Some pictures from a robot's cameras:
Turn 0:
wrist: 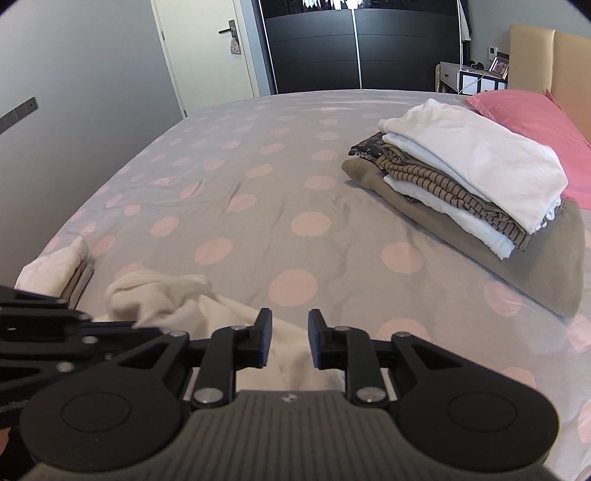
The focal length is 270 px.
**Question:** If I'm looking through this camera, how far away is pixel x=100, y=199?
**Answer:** 0.84 m.

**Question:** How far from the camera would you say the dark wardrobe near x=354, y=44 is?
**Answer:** 1.88 m.

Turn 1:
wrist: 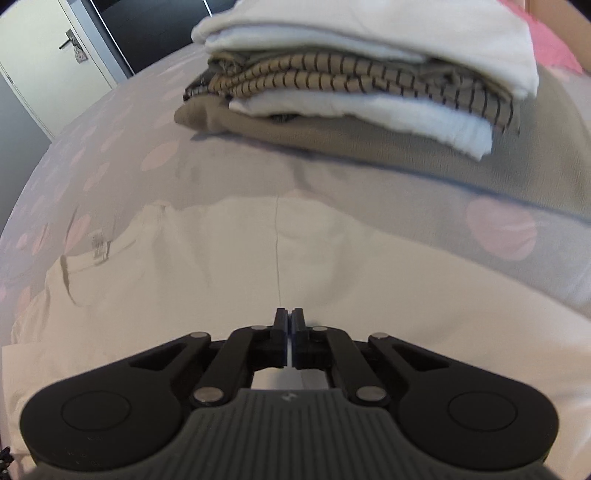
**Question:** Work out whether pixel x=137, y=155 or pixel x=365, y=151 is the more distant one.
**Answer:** Pixel x=137, y=155.

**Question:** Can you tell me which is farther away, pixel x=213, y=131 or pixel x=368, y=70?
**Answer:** Pixel x=213, y=131.

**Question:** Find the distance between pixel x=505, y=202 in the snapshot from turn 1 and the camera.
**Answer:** 0.20 m.

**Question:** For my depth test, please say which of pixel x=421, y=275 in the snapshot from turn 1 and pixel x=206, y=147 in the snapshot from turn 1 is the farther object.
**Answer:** Pixel x=206, y=147 in the snapshot from turn 1.

